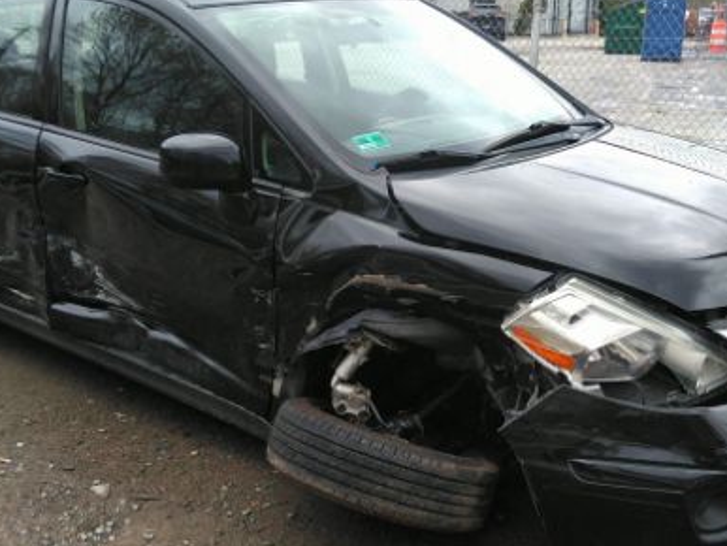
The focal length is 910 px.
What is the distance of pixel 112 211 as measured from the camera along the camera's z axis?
11.0 ft

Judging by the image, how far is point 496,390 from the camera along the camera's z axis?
2463mm

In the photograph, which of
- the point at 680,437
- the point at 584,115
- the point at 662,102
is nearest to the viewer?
the point at 680,437

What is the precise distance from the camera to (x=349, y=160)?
281 cm

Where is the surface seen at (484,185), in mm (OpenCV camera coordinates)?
(368, -264, 2742)

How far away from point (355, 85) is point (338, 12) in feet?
1.54

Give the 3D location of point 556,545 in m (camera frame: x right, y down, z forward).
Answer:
(0.53, 0.75, 2.47)

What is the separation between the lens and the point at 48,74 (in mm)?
3652

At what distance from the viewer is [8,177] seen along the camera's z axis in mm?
3767

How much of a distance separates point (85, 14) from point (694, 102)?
1174 cm

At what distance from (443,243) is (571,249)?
36cm

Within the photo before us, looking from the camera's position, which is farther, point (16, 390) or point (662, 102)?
point (662, 102)

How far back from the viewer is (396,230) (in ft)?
8.68

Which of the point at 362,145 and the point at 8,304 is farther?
the point at 8,304

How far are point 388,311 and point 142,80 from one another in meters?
1.39

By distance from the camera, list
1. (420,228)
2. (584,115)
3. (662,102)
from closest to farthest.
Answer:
(420,228), (584,115), (662,102)

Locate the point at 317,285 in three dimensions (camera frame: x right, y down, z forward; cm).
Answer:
(-14, 4, 279)

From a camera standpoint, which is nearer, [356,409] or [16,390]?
[356,409]

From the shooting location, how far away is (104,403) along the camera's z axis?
155 inches

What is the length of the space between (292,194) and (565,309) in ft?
3.19

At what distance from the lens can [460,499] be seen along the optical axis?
8.27ft

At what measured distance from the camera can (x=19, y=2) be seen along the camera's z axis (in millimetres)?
3840

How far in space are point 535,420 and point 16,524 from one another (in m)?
1.85
